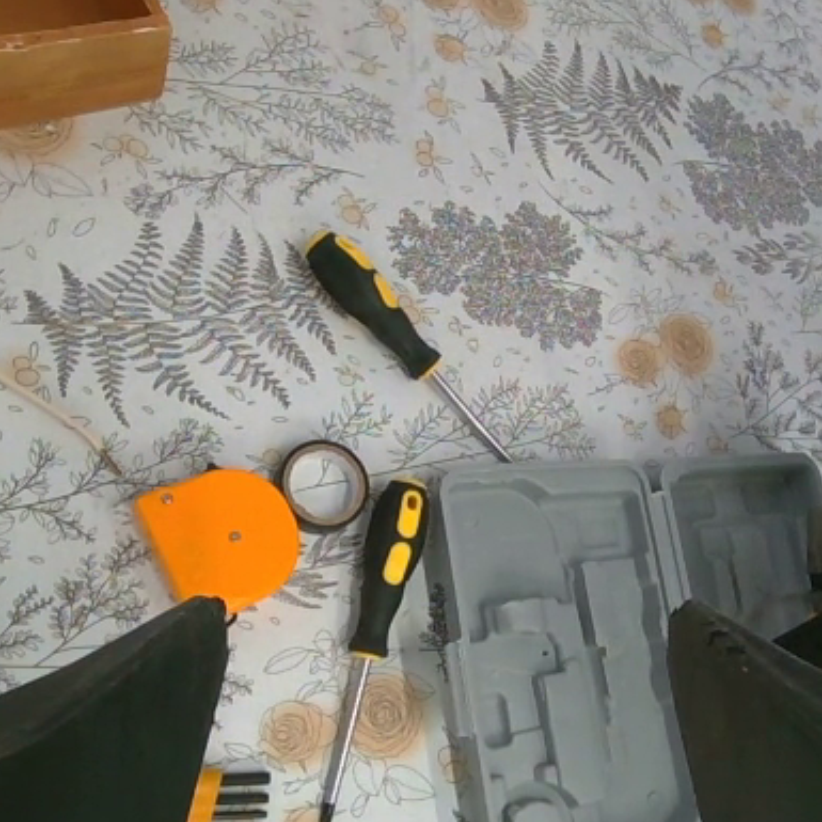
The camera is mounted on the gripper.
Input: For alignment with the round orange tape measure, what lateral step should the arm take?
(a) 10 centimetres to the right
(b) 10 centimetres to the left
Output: b
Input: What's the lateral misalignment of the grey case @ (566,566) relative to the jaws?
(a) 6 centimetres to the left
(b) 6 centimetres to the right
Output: b
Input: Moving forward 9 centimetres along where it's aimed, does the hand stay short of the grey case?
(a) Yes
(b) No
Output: a
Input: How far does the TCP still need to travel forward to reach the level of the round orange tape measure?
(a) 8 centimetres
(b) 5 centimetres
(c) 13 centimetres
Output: c
